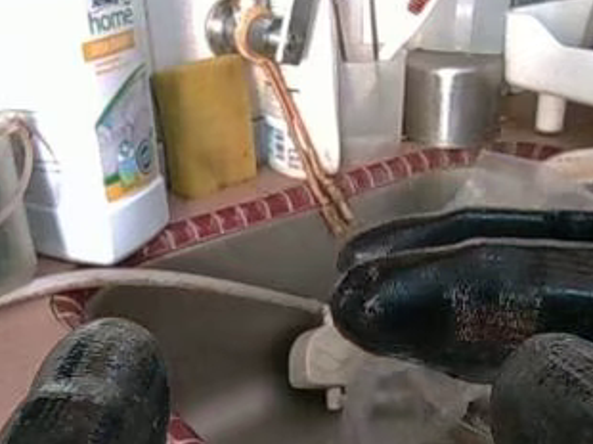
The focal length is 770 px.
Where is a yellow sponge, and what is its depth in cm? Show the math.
Location: (205, 94)
Edge pixels: (197, 62), (217, 187)
Apparent span = sqrt((217 - 197)**2 + (187 - 62)**2) = 127 px
Physical span ~ 8.9 cm
Depth = focal length * physical span / apparent span = 770 * 8.9 / 127 = 54.0 cm
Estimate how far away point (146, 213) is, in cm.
48.3
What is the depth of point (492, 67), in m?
0.632
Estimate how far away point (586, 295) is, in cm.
15.3
